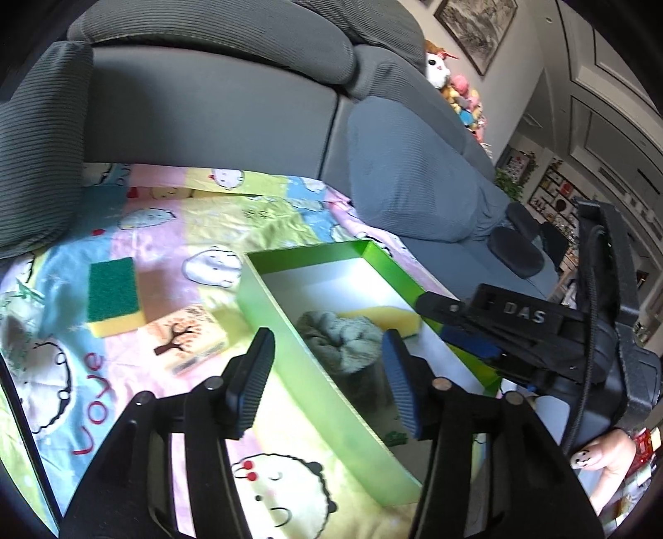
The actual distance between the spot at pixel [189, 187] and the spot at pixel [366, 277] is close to 383 millimetres.
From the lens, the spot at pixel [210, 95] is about 387 millimetres away.
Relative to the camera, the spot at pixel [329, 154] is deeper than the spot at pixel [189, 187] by 218 millimetres.
